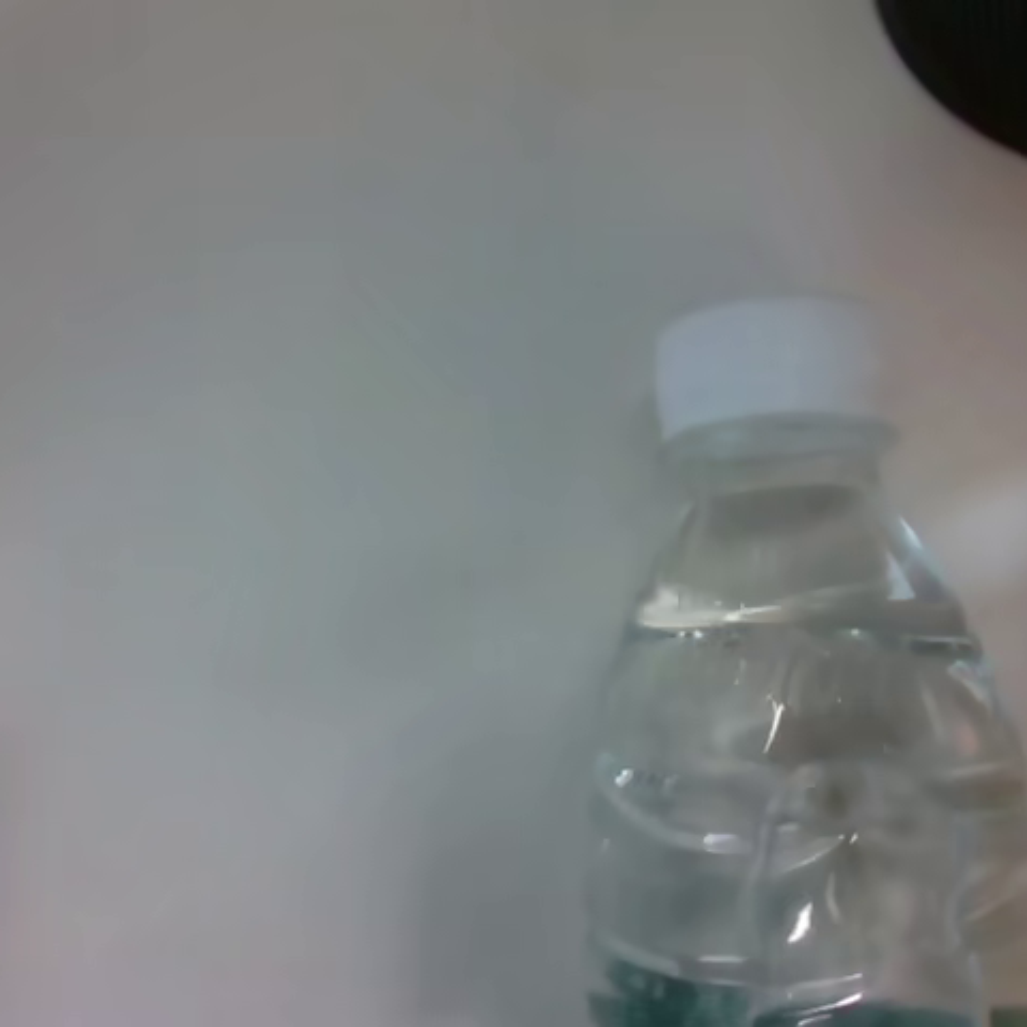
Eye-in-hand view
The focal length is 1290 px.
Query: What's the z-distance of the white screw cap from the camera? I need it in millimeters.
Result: Approx. 211 mm.
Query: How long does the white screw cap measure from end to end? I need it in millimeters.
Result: Approx. 35 mm.
